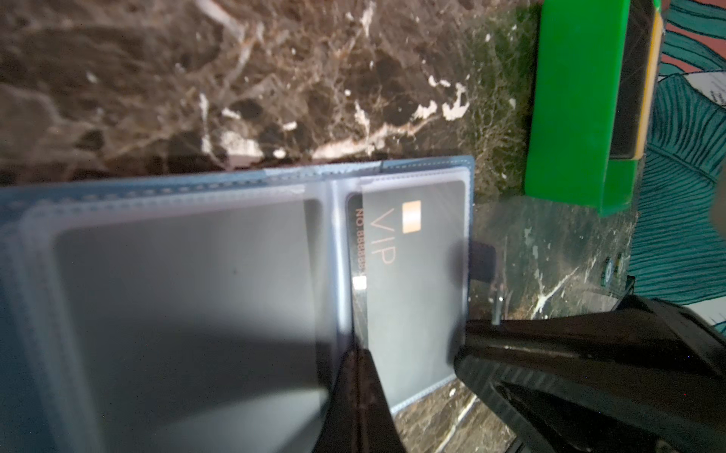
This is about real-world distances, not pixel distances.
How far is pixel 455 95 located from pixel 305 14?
0.076 meters

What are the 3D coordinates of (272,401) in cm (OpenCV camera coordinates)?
(-2.4, 5.0, 7.5)

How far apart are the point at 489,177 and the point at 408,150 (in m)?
0.068

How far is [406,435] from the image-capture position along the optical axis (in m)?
0.130

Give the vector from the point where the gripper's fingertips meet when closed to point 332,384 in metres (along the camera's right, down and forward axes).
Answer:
(-0.007, 0.003, -0.007)

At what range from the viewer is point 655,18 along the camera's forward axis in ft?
0.490

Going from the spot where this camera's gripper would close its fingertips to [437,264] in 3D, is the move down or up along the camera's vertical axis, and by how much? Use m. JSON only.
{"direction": "up", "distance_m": 0.032}

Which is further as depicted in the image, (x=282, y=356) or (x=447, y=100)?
(x=447, y=100)

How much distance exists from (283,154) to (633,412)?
0.443ft

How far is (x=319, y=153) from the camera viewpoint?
0.083m

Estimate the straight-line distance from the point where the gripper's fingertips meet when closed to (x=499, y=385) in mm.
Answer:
67

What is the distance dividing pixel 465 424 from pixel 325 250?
0.550ft

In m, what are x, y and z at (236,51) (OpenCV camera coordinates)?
(-0.031, -0.041, 0.066)

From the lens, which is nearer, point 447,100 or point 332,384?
point 332,384

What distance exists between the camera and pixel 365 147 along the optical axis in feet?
0.304

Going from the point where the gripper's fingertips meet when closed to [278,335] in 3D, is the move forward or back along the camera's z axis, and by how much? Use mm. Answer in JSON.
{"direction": "back", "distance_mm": 21}

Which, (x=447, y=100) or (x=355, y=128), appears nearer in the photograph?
(x=355, y=128)

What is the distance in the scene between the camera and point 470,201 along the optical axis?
0.121 m

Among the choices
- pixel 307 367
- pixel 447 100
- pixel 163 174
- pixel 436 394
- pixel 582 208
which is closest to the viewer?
pixel 163 174

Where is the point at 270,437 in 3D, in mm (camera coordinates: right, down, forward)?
(-26, 62, 77)

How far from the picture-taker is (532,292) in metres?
0.206

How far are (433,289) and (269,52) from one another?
101 millimetres

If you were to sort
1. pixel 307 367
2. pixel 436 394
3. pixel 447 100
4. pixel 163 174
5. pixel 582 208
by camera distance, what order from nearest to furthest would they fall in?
pixel 163 174 → pixel 307 367 → pixel 447 100 → pixel 436 394 → pixel 582 208

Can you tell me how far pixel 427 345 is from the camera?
11.4 centimetres

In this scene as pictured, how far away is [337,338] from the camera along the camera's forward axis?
0.284 ft

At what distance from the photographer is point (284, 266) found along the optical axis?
73mm

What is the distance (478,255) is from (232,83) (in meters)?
0.120
